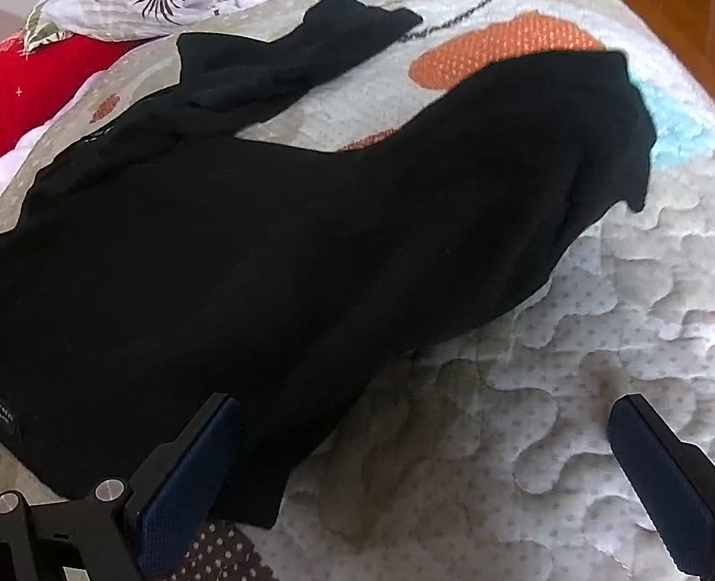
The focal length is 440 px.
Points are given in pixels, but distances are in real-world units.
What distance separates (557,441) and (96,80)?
0.781 meters

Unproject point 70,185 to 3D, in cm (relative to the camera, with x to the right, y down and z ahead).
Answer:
(-21.8, -7.3, 26.6)

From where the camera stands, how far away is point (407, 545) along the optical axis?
4.18 inches

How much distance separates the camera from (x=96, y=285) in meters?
0.196

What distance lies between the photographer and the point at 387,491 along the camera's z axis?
117 mm

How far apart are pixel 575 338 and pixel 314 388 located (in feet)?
0.270

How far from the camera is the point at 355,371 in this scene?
126 millimetres

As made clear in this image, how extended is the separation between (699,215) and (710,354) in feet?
0.204

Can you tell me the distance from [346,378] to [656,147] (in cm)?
16.4

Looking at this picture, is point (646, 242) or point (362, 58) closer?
point (646, 242)

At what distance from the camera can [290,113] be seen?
0.239 metres

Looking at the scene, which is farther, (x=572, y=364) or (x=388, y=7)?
(x=388, y=7)

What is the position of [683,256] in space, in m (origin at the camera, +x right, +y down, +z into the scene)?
(0.117, -0.011, 0.124)

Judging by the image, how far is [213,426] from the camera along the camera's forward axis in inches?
3.84

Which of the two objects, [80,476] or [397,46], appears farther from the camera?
[397,46]

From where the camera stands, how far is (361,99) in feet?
0.725

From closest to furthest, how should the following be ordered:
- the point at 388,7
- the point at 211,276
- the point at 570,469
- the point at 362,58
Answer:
1. the point at 570,469
2. the point at 211,276
3. the point at 362,58
4. the point at 388,7

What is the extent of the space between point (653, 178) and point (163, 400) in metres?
0.211

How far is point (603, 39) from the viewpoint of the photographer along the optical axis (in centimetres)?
19.6

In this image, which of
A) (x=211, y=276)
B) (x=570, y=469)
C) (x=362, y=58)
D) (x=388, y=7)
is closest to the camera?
(x=570, y=469)

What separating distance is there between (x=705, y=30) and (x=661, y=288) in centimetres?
183.7

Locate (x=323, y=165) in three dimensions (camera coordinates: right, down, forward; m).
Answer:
(-0.017, -0.057, 0.195)

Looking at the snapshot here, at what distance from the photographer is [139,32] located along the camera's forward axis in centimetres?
54.1
